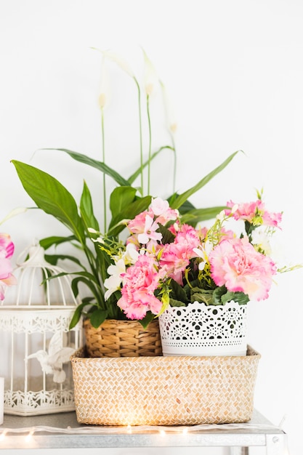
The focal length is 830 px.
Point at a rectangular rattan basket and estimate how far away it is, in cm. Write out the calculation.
Pixel: (164, 389)
Edges: (74, 391), (253, 388)
Apparent size = √((253 - 74)² + (391 - 388)²) = 179 px
Physical size ≈ 28.8 cm
Distance from the camera = focal length × physical size / apparent size = 830 × 28.8 / 179 = 133.5 cm
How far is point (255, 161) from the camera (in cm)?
165.0
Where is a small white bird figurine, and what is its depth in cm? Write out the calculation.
Pixel: (54, 357)
Edges: (54, 381), (59, 331)
Apparent size = √((59 - 54)² + (381 - 331)²) = 50 px
Physical size ≈ 8.9 cm
Distance from the camera = focal length × physical size / apparent size = 830 × 8.9 / 50 = 147.7 cm
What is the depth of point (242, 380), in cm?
134.5
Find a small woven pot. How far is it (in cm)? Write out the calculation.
Pixel: (123, 339)
Edges: (85, 338), (160, 339)
Apparent size = √((160 - 85)² + (339 - 338)²) = 75 px
Physical size ≈ 12.9 cm
Distance from the camera = focal length × physical size / apparent size = 830 × 12.9 / 75 = 142.8 cm
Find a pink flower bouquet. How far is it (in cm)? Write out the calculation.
Pixel: (192, 259)
Edges: (108, 275), (269, 244)
Apparent size = √((269 - 108)² + (275 - 244)²) = 164 px
Physical size ≈ 26.5 cm
Distance from the camera = focal length × physical size / apparent size = 830 × 26.5 / 164 = 134.1 cm
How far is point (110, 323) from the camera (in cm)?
141.9
